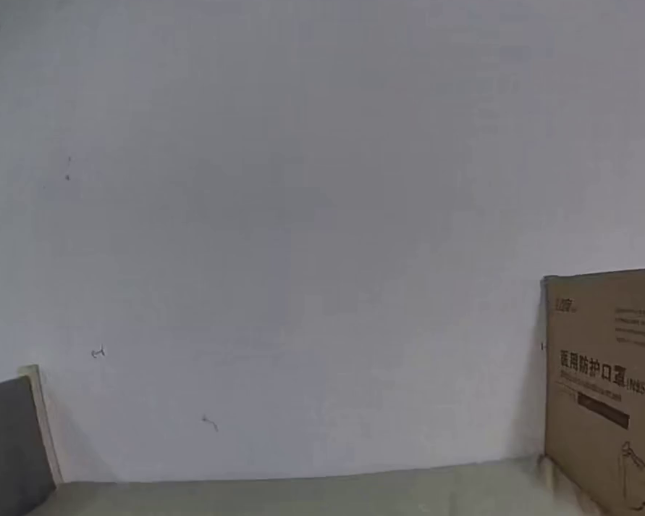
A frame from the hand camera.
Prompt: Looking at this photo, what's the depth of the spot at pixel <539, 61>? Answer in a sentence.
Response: The spot at pixel <539, 61> lies at roughly 104.5 cm from the camera.

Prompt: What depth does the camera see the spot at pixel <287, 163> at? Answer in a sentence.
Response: The scene depth at the spot at pixel <287, 163> is 108.2 cm.

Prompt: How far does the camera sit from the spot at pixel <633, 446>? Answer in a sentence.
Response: The depth of the spot at pixel <633, 446> is 53.0 cm.

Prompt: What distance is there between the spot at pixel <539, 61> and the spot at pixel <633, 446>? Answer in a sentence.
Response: The segment joining the spot at pixel <539, 61> and the spot at pixel <633, 446> has a length of 106.1 cm.

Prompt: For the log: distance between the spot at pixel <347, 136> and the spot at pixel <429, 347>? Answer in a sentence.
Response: From the spot at pixel <347, 136> to the spot at pixel <429, 347> it is 59.1 cm.

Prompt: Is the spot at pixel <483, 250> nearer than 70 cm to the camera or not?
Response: no

